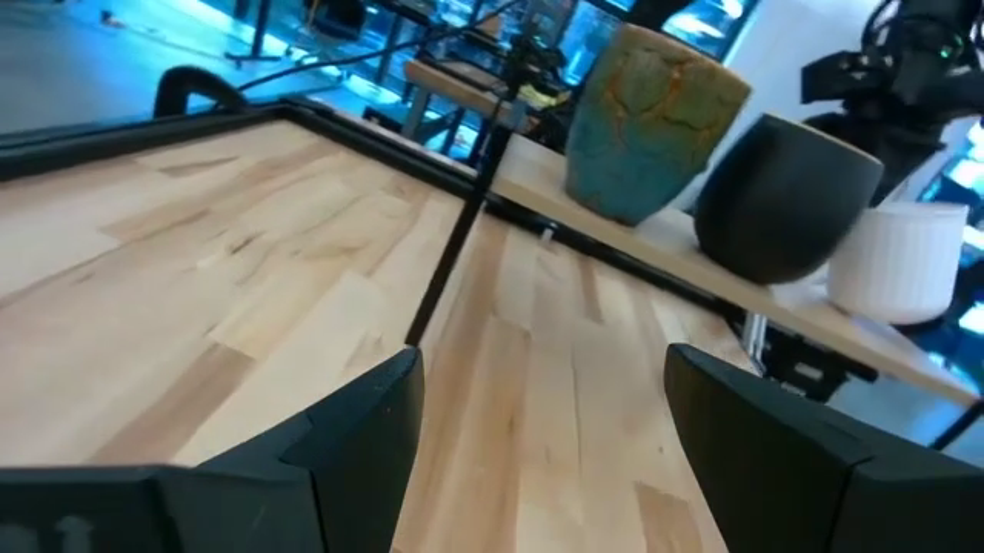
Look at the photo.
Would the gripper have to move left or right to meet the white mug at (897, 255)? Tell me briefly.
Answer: right
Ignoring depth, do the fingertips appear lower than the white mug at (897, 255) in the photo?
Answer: Yes.
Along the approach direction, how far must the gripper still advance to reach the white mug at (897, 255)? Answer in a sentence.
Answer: That'd be 0.251 m.
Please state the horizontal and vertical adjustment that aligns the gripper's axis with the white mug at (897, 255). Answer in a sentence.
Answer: It's 0.283 m right and 0.050 m down in the gripper's frame.
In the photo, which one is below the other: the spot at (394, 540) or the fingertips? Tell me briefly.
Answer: The spot at (394, 540) appears below the fingertips in the photo.
